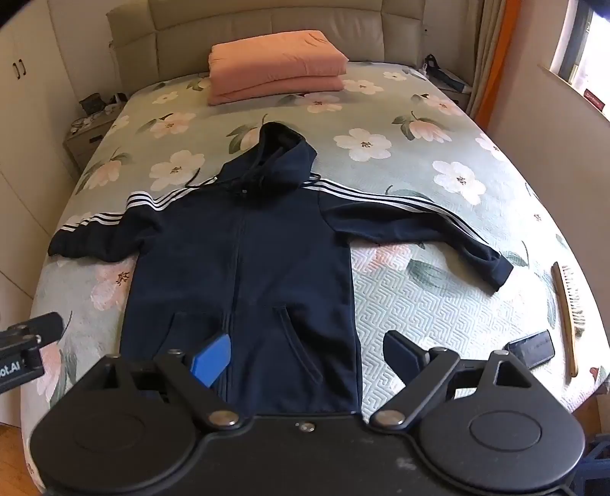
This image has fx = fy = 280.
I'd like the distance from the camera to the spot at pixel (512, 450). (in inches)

1.5 in

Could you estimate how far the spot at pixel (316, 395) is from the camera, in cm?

46.1 cm

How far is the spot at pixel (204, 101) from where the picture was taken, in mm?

1071 mm

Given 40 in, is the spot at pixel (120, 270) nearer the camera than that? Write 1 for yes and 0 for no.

1

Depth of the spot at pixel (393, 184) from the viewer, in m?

0.766 m

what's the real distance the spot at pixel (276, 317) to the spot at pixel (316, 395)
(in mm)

164 mm

